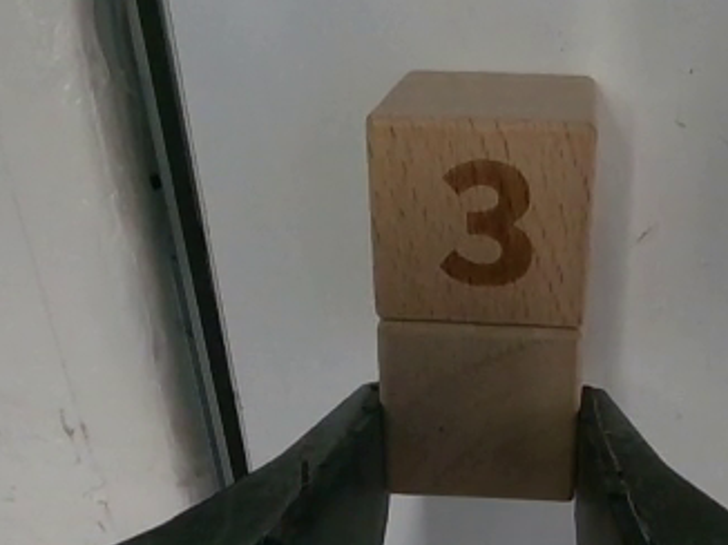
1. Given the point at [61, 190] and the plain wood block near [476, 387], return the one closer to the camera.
plain wood block near [476, 387]
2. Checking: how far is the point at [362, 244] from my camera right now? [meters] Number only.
0.155
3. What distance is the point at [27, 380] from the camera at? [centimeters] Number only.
17.8
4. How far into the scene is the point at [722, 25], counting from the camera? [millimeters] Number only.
127
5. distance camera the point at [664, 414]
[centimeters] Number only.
15.6
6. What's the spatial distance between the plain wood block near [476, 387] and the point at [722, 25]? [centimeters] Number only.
6.6
